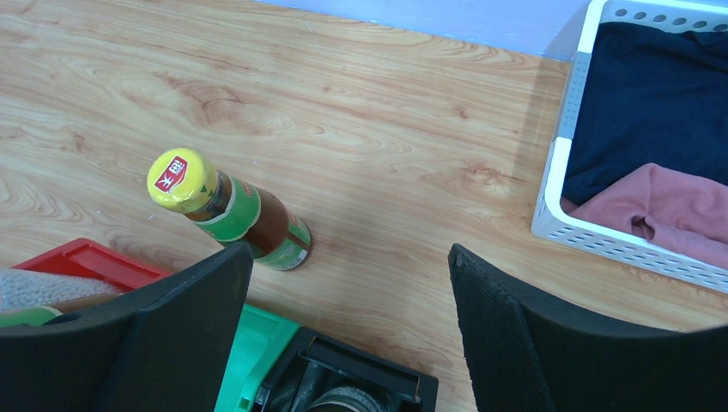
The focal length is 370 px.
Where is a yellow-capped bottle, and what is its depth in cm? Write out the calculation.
Pixel: (239, 214)
Edge pixels: (214, 239), (246, 182)
Size in pixels = sqrt((246 - 214)**2 + (239 - 182)**2) = 65 px
True size ~ 4.0 cm
Distance from the camera = focal length * true size / size in pixels = 370 * 4.0 / 65 = 22.8 cm
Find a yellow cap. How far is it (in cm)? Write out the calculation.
Pixel: (183, 173)
Edge pixels: (154, 162), (209, 198)
Size in pixels = sqrt((209 - 154)**2 + (198 - 162)**2) = 66 px
True size ~ 3.3 cm
Distance from the camera = focal length * true size / size in pixels = 370 * 3.3 / 66 = 18.5 cm
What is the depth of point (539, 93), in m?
0.38
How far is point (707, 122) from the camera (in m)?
0.29
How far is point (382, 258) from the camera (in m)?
0.35
